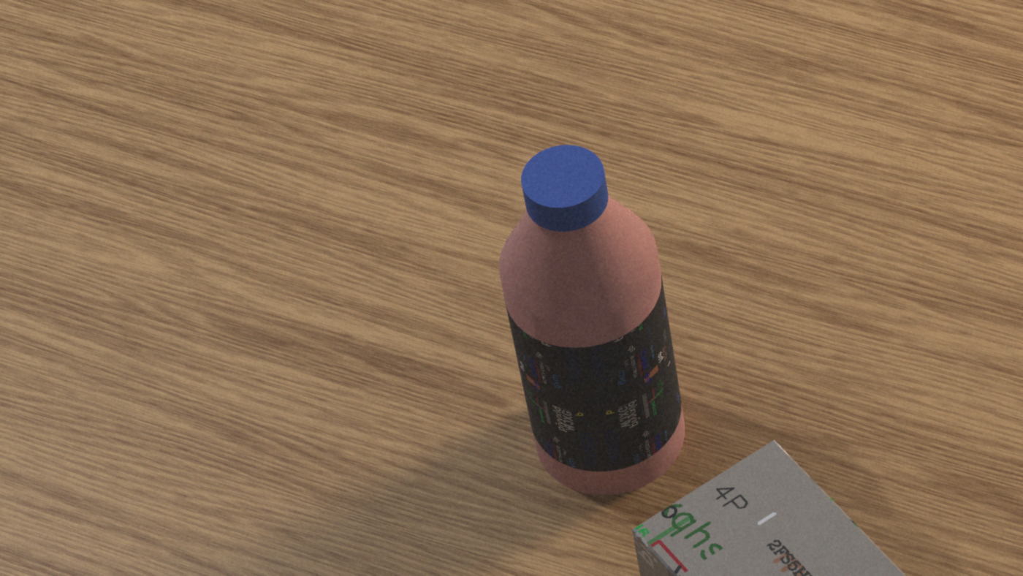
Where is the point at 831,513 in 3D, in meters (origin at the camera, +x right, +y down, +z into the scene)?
(0.112, 0.079, 1.222)

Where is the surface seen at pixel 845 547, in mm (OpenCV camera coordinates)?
(116, 90, 1212)

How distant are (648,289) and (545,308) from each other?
3.9 centimetres

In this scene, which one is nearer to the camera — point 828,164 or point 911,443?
point 911,443

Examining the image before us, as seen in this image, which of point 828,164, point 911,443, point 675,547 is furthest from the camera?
point 828,164

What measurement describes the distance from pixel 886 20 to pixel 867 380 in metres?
0.195

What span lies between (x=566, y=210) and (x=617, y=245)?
0.031 metres

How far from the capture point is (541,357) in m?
1.286

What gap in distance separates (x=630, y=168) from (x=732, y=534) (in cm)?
26.6

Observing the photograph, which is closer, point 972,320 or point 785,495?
point 785,495

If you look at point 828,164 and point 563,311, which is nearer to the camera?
point 563,311

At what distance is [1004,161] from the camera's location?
142.4 centimetres

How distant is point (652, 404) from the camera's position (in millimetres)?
1312

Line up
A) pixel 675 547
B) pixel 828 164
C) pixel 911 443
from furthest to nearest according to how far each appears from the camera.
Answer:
pixel 828 164, pixel 911 443, pixel 675 547

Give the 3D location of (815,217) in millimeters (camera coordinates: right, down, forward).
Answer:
(123, -29, 1418)

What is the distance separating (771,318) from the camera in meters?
1.387

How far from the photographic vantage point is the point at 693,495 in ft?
4.051

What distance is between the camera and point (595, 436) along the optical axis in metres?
1.313

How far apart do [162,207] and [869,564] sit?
1.310 feet

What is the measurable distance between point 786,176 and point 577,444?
17.8cm

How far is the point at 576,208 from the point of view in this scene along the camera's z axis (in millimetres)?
1238

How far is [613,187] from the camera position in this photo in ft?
4.734

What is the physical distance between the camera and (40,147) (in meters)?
1.502
